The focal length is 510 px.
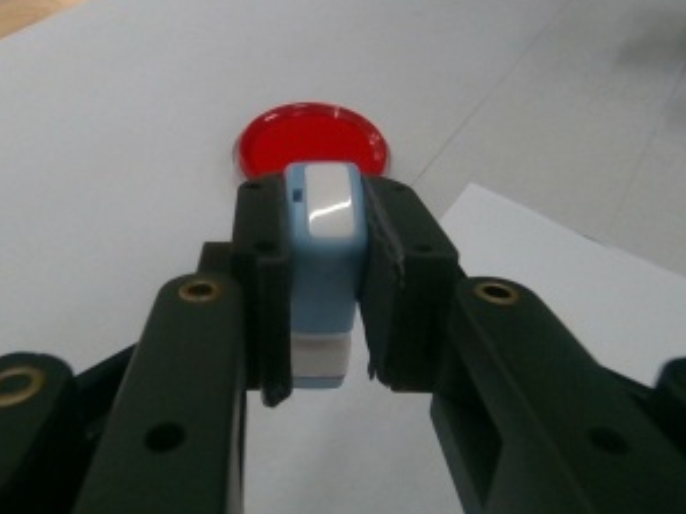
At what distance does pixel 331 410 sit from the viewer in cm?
18.5

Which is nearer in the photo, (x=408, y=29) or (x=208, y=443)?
(x=208, y=443)

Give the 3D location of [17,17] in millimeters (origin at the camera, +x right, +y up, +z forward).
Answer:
(-250, 185, 363)

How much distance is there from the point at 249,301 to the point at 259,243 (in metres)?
0.010

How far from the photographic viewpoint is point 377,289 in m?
0.096

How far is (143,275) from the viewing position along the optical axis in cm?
21.3

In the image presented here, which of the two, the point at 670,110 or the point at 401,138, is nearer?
the point at 401,138

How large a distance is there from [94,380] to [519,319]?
6.3 cm

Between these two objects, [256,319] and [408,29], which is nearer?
[256,319]

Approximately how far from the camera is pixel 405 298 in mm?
87

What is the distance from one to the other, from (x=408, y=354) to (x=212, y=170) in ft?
0.641

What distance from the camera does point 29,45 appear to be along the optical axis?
12.38 inches

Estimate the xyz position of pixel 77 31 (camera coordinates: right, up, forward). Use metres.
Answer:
(-0.183, 0.156, 0.330)

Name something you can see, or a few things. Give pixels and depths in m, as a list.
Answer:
- small blue-and-white stamp (322, 270): 0.103 m

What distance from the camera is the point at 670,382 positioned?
0.068 metres

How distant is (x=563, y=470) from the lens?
0.052 m

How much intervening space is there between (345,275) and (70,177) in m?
0.203

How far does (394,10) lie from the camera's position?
0.386 meters
